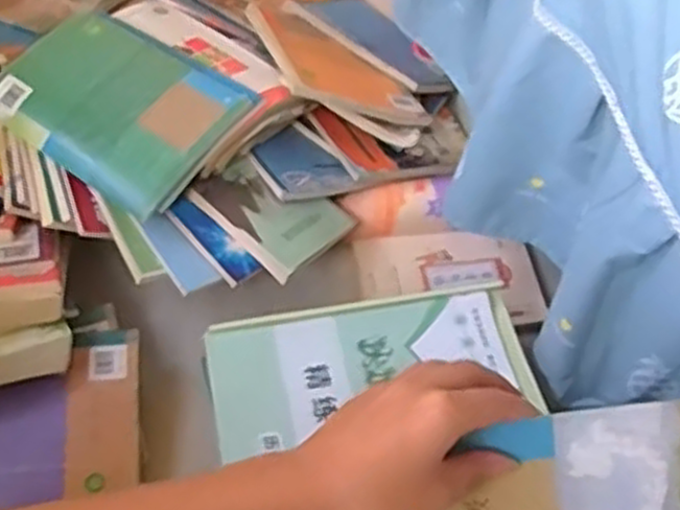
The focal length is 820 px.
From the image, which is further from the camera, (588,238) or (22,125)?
(22,125)

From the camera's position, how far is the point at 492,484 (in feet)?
1.38

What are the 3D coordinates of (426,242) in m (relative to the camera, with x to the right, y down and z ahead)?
(0.104, -0.013, 1.021)

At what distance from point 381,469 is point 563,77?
49.7cm

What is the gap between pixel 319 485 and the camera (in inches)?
13.99

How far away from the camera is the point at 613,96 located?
0.68 meters

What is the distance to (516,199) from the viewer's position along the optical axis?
86.8 centimetres

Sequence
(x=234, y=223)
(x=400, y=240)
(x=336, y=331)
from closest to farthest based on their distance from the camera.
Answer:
(x=336, y=331) → (x=234, y=223) → (x=400, y=240)

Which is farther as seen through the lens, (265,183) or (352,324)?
(265,183)

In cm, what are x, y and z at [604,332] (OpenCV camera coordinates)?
(22.9, 6.9, 73.8)

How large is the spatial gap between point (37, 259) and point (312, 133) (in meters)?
0.38

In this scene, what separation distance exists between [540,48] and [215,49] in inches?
16.60

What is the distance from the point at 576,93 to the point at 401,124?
277mm

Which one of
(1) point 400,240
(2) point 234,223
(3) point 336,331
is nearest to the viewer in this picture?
(3) point 336,331

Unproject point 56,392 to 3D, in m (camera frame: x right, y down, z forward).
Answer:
(-0.296, 0.144, 0.832)

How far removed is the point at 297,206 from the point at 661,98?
0.43m

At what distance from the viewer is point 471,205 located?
88.6 centimetres

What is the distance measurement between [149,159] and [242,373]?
25.7 centimetres

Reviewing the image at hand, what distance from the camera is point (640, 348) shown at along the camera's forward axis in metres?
0.71

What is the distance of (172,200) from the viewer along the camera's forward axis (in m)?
0.87

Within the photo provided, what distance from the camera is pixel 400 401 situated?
1.269ft

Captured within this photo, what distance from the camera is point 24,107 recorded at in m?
0.91

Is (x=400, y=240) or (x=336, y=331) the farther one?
(x=400, y=240)
